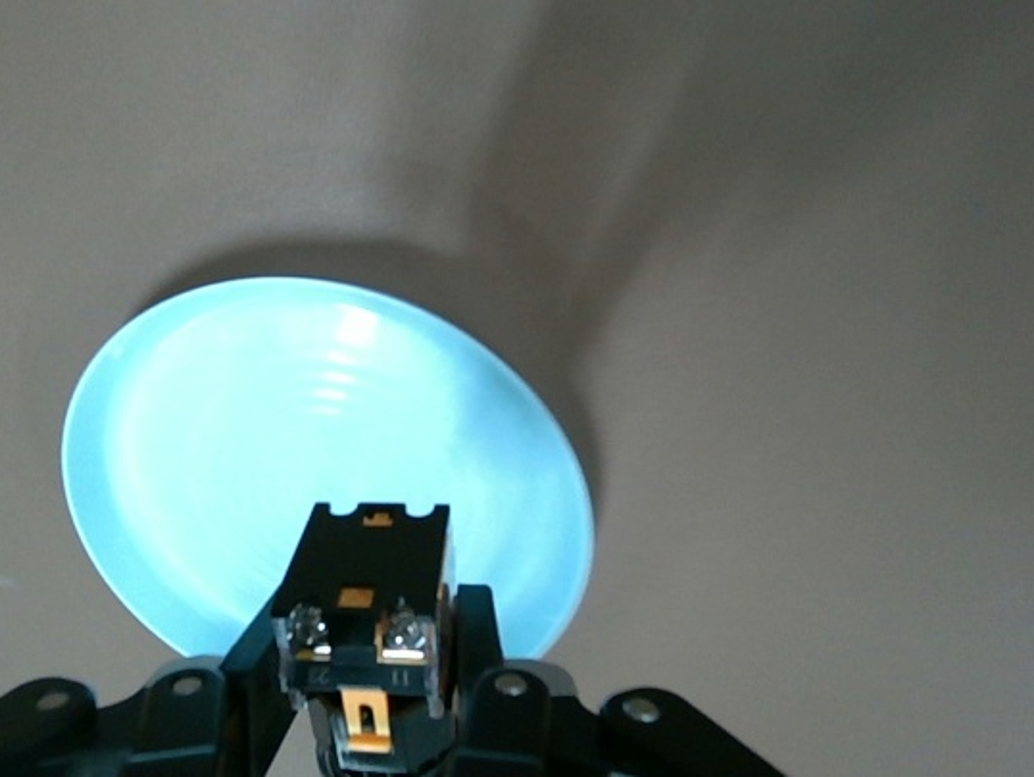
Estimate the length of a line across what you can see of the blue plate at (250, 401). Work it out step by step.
True span ≈ 17.6 cm
Edge pixels: (62, 465), (579, 468)
Span in the image = sqrt((579 - 62)^2 + (468 - 465)^2) = 517 px
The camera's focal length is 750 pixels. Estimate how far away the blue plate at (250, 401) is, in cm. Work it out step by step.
Distance from the camera = focal length * true span / span in the image = 750 * 17.6 / 517 = 25.5 cm
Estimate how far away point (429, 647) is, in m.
0.119
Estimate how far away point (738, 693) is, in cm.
28.6
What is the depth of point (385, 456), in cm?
25.0
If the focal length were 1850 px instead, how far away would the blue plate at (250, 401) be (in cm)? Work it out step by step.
Distance from the camera = focal length * true span / span in the image = 1850 * 17.6 / 517 = 63.0 cm
